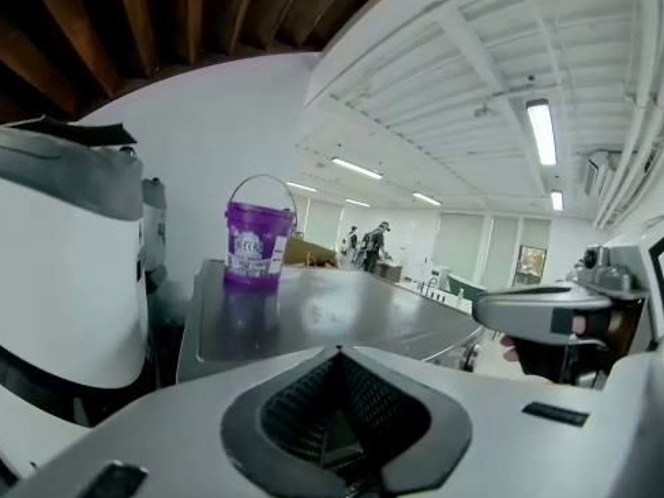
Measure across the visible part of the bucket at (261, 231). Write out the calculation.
Real span ≈ 13.3 cm
Opposite edges: (229, 224), (289, 236)
Span in the image = √((289 − 229)² + (236 − 224)²) = 61 px
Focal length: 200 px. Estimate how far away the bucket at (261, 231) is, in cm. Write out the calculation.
Distance = focal length × real span / span in the image = 200 × 13.3 / 61 = 43.6 cm
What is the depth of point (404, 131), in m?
2.705
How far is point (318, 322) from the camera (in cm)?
31.7
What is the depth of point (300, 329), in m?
0.282
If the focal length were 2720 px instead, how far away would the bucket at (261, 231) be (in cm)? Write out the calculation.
Distance = focal length × real span / span in the image = 2720 × 13.3 / 61 = 593.0 cm
